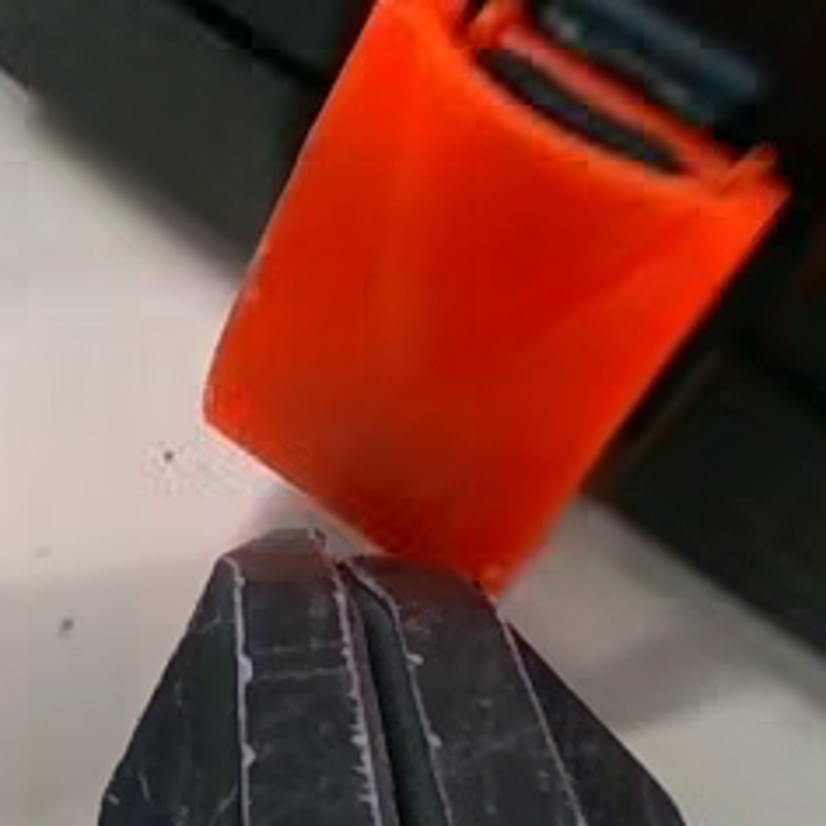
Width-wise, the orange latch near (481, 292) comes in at 3 centimeters.
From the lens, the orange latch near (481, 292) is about 8 centimeters away.
